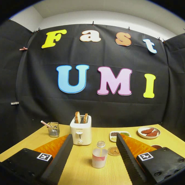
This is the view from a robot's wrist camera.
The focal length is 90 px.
What distance separates pixel 58,79 from the camera?
[A] 81 centimetres [B] 37 centimetres
A
When you look at this photo, can you tell me which of the two, pixel 135,97 or the bottle seen at 99,155, is positioned farther away from the camera that took it?
[A] the bottle seen at 99,155 [B] pixel 135,97
B
So how much further back is pixel 68,64 than pixel 160,135, then?
[A] 34 centimetres [B] 68 centimetres [C] 17 centimetres
A
Estimate the distance that separates pixel 58,79 and the bottle seen at 99,155.
[A] 125 centimetres [B] 78 centimetres
B
Depth to pixel 162,95, please.
[A] 58 centimetres [B] 90 centimetres
B
